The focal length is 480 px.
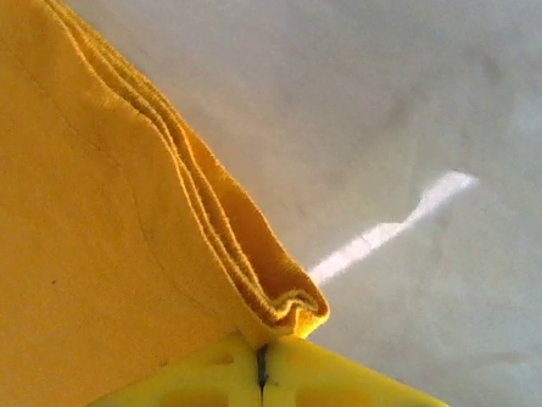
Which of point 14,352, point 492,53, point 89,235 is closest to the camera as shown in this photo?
point 492,53

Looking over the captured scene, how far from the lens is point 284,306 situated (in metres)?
0.095

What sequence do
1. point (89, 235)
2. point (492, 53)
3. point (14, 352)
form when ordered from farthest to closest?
point (14, 352) → point (89, 235) → point (492, 53)

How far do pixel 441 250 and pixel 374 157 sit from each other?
0.088ft

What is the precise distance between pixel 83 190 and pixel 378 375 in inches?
2.81

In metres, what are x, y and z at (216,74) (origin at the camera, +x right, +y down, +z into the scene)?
(-0.011, -0.026, 0.097)

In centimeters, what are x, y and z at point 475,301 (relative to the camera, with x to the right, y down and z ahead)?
(4.7, 2.2, 11.2)

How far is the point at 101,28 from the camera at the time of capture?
3.80 inches

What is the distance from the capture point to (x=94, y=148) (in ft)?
0.326

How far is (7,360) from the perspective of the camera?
133 mm

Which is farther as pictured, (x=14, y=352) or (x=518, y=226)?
(x=14, y=352)

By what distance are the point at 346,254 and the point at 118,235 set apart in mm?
52

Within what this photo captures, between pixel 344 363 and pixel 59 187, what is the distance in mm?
72

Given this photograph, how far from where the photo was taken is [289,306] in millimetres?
95

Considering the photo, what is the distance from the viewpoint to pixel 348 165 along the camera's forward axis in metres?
0.101

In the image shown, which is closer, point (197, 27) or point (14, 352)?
point (197, 27)

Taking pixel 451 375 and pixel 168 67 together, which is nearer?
pixel 168 67

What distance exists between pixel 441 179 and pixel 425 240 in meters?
0.015

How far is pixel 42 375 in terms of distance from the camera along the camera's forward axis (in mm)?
132

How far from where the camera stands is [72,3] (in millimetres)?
95

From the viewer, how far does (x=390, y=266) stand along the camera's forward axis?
0.112 metres

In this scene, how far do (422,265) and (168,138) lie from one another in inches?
2.47

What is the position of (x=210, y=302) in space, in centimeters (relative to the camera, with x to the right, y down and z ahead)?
(-1.3, 2.1, 10.2)
